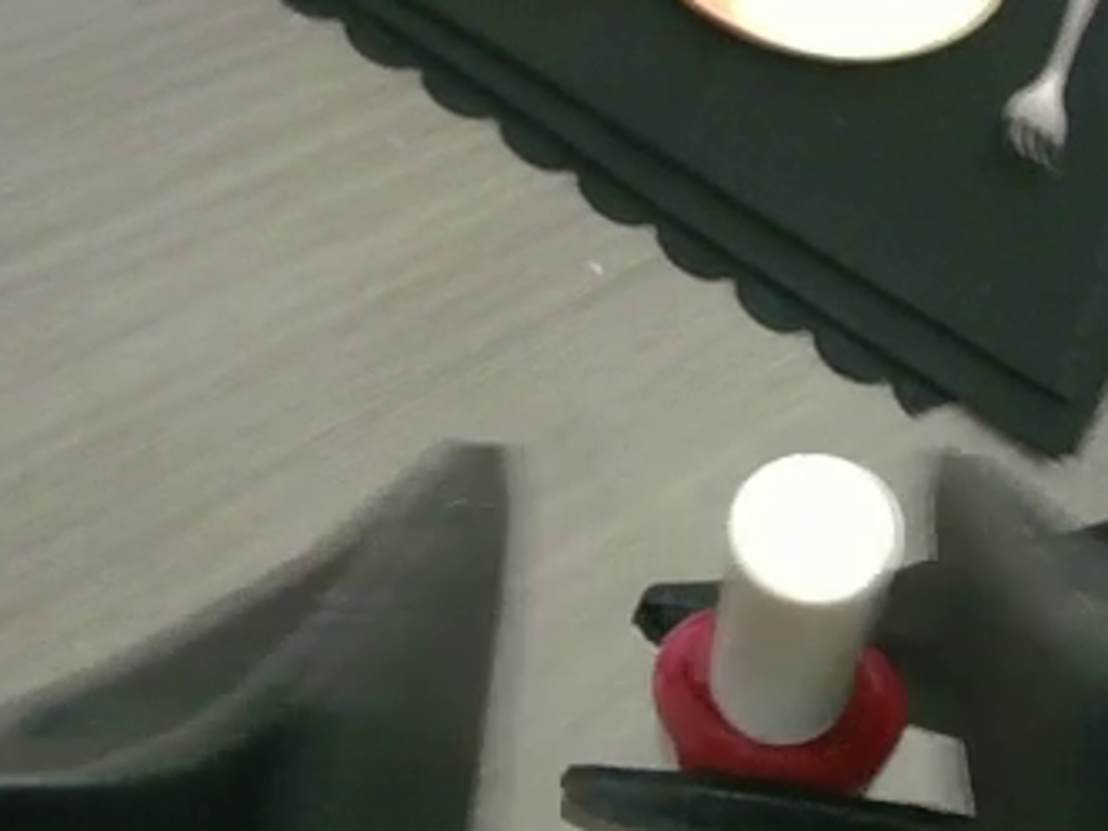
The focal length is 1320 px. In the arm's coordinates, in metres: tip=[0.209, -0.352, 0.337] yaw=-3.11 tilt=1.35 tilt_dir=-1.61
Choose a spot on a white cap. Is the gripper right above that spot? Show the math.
White cap: at (819, 522)
Spot straight below the gripper: (435, 801)
Error right in the picture ≈ 0.001 m
Error up in the picture ≈ -0.013 m (measured parallel to the ground, though from here the point appears above the landing spot)
Picture right, in the arm's axes = (cos(yaw), sin(yaw)) = (cos(-3.11), sin(-3.11)) = (-1.000, -0.032)
Picture up, in the arm's axes = (-sin(yaw), cos(yaw)) = (0.032, -1.000)
Move = error right · picture right + error up · picture up = 0.001 · (-1.000, -0.032) + (-0.013) · (0.032, -1.000) = (-0.001, 0.013) m
New position = tip + move = (0.209, -0.352) + (-0.001, 0.013) = (0.208, -0.339) m
Distance to move = √((-0.001)² + 0.013²) = 0.013 m
Lined up (within 0.02 m)? 0.013 < 0.02, so yes
